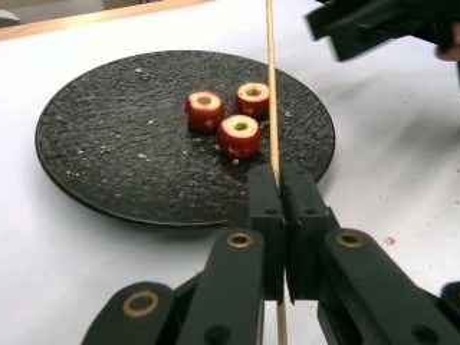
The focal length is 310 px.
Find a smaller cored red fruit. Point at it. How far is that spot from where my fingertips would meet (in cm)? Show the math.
Where the fingertips would meet: at (271, 193), depth ~ 11.4 cm
Smaller cored red fruit: at (239, 132), depth ~ 20.9 cm
Ahead = object depth - fingertip depth = 20.9 - 11.4 = 9.5 cm
Right of the fingertips ~ -1.3 cm
Down from the fingertips ~ -3.4 cm
Total distance = sqrt(ahead**2 + right**2 + down**2) = sqrt(9.5**2 + (-1.3)**2 + (-3.4)**2) = 10.2 cm
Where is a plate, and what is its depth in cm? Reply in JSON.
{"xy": [144, 168], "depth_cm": 20.0}
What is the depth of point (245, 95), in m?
0.25
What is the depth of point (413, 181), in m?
0.23
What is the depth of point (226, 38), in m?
0.39
